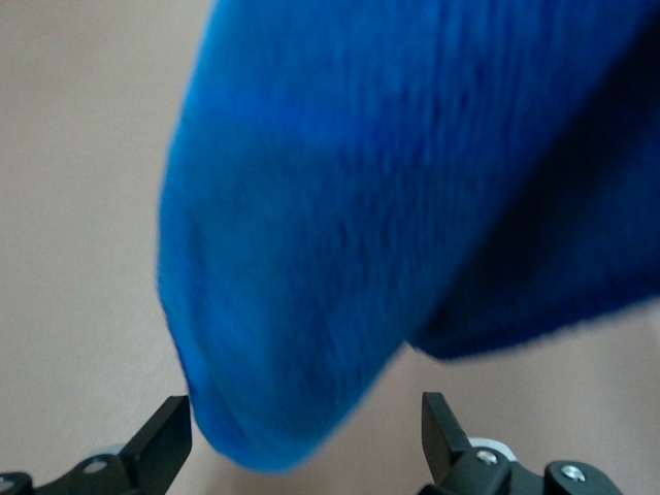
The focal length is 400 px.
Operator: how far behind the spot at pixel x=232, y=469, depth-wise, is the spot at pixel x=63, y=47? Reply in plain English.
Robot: The spot at pixel x=63, y=47 sits 15.8 centimetres further back.
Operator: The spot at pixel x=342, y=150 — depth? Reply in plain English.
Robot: Around 9.2 centimetres.
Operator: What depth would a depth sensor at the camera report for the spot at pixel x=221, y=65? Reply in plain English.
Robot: Close to 8.8 centimetres.
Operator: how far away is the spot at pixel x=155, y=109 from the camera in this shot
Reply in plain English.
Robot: That's 39.6 centimetres.
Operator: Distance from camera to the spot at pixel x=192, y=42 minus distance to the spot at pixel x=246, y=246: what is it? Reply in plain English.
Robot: Around 36.5 centimetres deeper.
